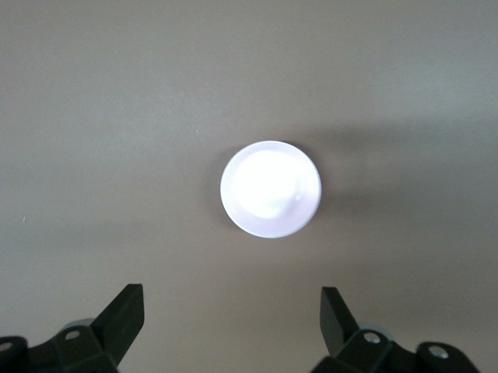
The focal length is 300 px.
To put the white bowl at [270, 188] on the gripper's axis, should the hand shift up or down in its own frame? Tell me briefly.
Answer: It's up.
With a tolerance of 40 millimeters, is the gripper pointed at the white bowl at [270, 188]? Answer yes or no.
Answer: No
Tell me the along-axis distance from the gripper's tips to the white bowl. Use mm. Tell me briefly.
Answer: About 226 millimeters, forward only.
